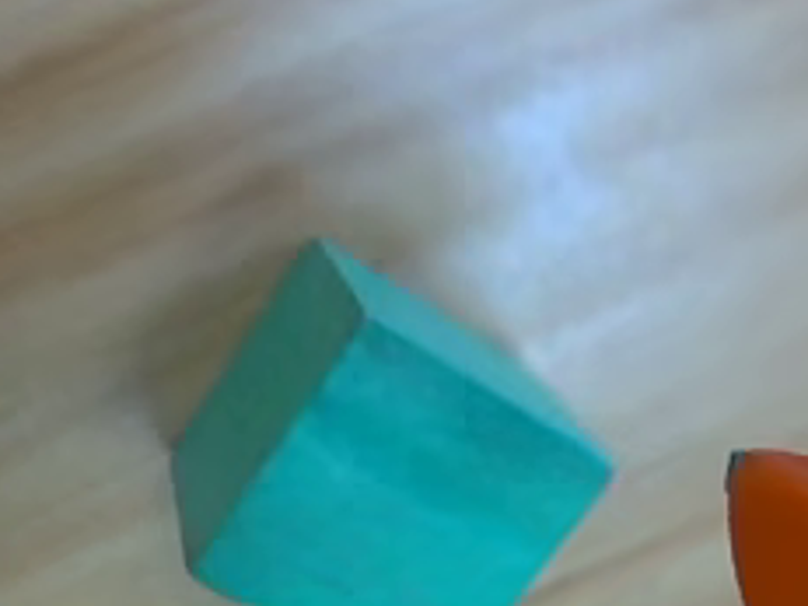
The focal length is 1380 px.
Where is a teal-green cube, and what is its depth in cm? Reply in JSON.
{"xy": [376, 478], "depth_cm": 17.1}
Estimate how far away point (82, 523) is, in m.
0.214
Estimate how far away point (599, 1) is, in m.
0.192
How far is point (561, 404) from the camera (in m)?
0.213
